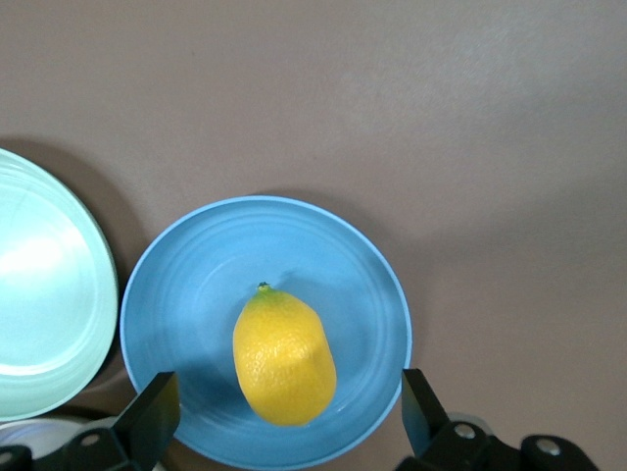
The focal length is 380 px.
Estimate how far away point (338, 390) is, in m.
0.272
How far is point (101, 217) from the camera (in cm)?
27.3
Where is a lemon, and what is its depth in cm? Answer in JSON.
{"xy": [285, 356], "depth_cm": 21.9}
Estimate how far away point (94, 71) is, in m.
0.257
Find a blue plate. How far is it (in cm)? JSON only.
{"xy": [187, 295], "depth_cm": 26.9}
